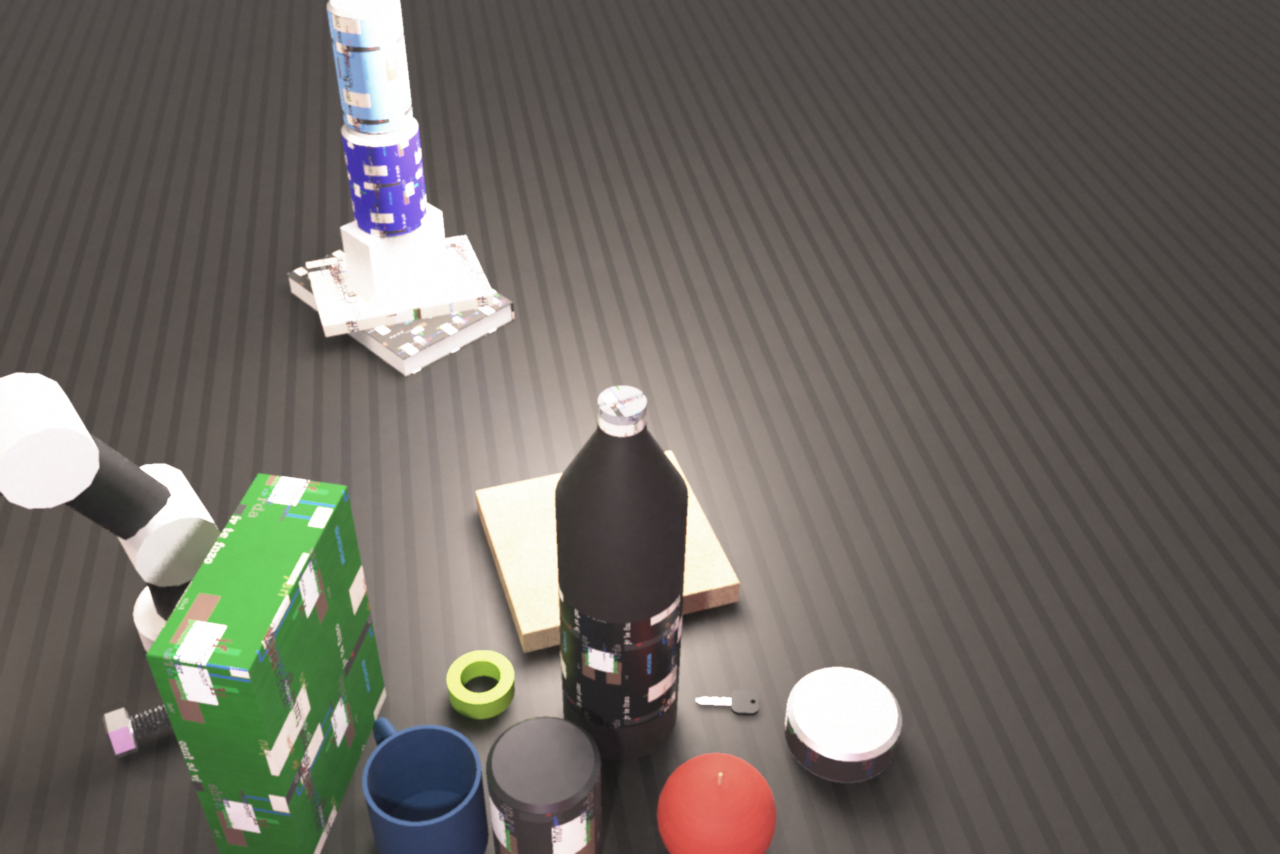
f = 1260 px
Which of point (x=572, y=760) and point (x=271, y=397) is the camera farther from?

Point (x=271, y=397)

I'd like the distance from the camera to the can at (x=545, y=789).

796 mm

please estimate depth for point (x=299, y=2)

2020 mm

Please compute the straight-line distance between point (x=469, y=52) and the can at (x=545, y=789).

1360 mm

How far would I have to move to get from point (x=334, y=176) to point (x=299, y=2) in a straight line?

578 mm

